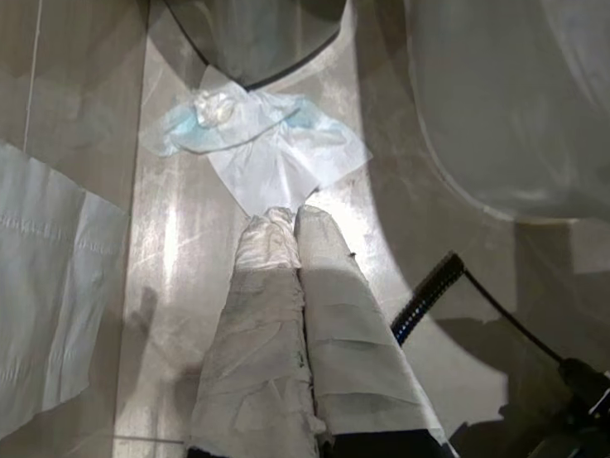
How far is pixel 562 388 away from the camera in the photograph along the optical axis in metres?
0.650

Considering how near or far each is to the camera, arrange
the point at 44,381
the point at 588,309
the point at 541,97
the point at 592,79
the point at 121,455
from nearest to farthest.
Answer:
the point at 44,381 < the point at 592,79 < the point at 541,97 < the point at 121,455 < the point at 588,309

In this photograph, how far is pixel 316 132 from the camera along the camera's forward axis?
66.7cm

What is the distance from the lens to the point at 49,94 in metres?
0.407

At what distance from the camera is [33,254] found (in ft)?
0.604

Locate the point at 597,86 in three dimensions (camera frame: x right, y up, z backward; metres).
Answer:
(0.153, 0.075, -0.304)

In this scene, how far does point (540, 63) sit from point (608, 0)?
5.03 inches

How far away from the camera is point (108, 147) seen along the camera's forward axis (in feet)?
1.814

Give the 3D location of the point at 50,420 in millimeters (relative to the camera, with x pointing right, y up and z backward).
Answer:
(-221, -166, -432)

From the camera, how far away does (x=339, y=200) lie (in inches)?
25.98

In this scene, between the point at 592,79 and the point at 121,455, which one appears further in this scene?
the point at 121,455

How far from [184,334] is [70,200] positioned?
0.430 meters

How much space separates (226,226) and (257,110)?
146 mm

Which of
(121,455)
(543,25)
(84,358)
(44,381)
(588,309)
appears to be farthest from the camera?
(588,309)

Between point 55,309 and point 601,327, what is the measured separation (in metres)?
0.640

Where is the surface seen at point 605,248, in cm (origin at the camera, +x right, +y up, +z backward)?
(35.4, -2.5, -67.8)

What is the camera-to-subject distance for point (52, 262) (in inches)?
7.95

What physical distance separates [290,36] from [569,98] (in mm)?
313

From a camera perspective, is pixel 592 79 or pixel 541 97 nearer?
pixel 592 79

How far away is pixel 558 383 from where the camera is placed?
2.136 feet

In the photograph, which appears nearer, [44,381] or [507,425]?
[44,381]

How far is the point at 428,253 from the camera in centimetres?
66.0

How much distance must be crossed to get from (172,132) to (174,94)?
5.2cm
